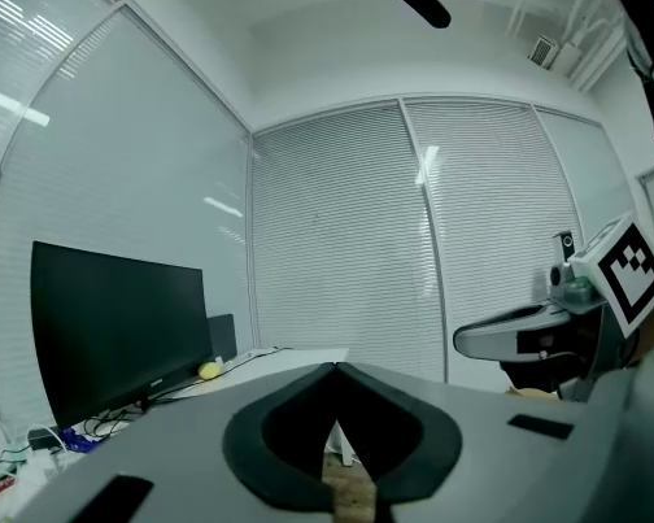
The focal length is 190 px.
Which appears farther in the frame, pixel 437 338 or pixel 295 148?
pixel 295 148

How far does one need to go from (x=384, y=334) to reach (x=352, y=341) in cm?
18.9

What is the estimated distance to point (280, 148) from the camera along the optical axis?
1306 mm

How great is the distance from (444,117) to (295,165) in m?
1.110

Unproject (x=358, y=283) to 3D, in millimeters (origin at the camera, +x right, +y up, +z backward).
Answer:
(178, -124, -1086)

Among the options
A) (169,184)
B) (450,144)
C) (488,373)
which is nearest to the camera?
(169,184)

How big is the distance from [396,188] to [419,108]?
709 mm

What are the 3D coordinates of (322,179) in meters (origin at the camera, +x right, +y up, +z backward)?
(-0.032, 0.523, -1.202)

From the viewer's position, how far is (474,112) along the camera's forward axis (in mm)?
1017

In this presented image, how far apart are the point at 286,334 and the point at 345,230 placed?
729mm

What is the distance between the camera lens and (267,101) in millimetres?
1377

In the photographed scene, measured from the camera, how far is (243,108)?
1249mm

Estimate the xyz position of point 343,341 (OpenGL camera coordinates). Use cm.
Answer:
(9.1, -46.3, -107.0)

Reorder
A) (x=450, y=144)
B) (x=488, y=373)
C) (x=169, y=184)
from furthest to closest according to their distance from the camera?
(x=450, y=144), (x=488, y=373), (x=169, y=184)

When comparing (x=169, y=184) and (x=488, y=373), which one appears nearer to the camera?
(x=169, y=184)

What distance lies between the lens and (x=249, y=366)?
2.750 feet

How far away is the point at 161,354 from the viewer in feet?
1.494

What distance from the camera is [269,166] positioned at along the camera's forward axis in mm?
1310

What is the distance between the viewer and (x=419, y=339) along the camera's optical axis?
0.980m

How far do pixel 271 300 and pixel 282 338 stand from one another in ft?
0.803

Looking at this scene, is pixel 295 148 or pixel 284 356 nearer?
pixel 284 356

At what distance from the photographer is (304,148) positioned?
126.0cm

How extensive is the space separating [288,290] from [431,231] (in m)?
0.910
